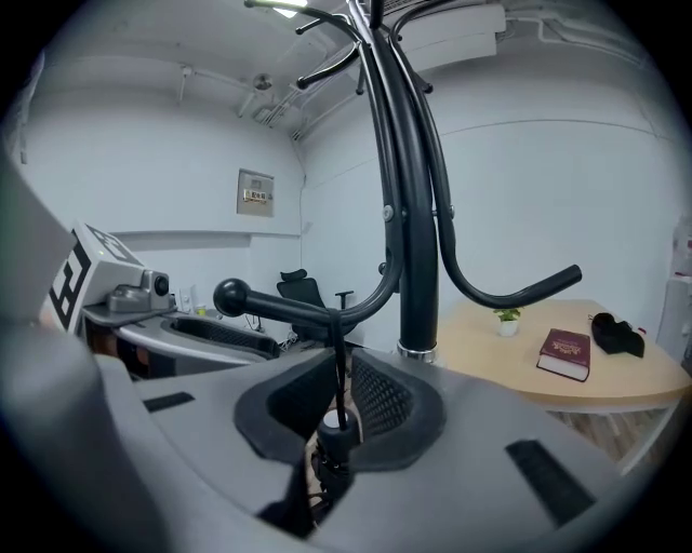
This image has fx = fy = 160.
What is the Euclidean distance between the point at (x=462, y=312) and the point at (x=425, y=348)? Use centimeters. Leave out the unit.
89.7
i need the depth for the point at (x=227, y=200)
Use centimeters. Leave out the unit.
140.7
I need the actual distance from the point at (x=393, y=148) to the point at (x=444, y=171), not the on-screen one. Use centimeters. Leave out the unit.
4.5
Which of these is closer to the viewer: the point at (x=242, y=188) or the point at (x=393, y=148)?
point at (x=393, y=148)
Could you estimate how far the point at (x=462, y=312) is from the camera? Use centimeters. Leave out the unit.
78.0
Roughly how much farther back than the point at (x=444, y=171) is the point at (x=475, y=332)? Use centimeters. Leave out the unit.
43.1
